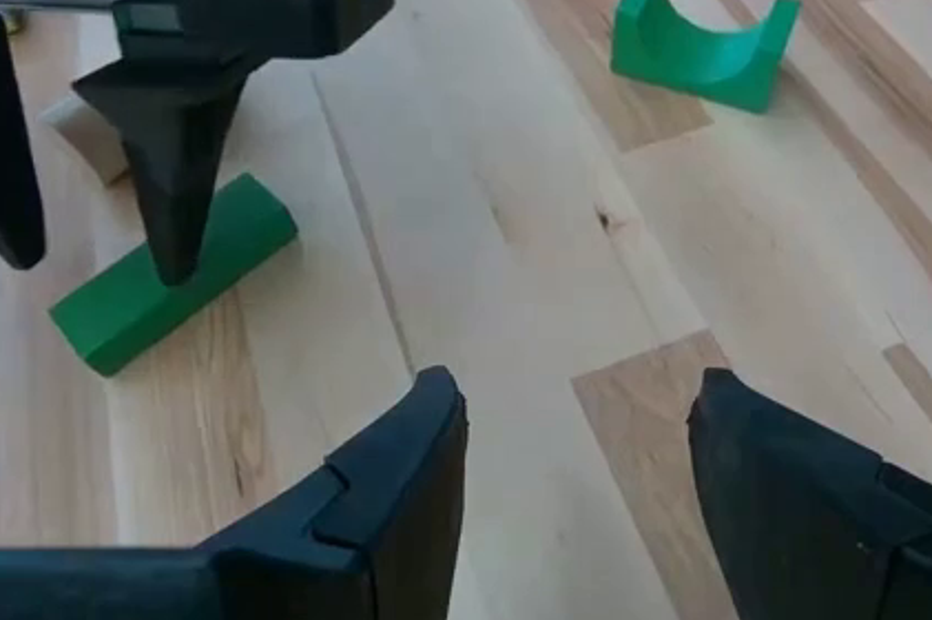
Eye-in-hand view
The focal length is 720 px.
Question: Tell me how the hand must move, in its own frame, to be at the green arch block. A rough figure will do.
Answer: 6 cm to the right, 5 cm up and 19 cm forward

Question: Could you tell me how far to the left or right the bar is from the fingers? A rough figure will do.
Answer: 13 cm to the left

